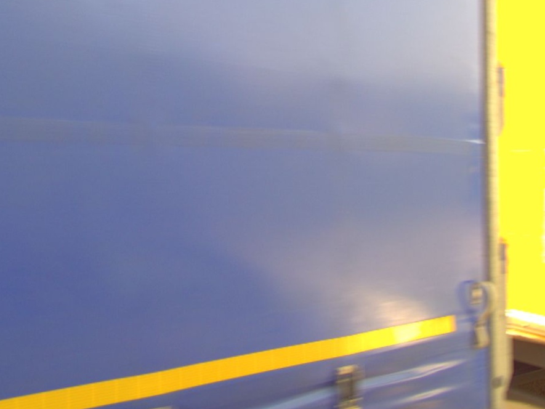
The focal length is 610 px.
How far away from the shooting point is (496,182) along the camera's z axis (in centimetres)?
220

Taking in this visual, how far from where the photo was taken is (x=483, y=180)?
2.13 metres

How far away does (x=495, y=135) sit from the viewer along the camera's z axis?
2.16 m

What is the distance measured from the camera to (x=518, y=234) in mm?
2245

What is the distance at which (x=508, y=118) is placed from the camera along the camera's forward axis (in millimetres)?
2223

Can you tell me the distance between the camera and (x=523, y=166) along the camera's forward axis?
89.1 inches

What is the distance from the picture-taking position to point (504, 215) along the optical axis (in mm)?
2196
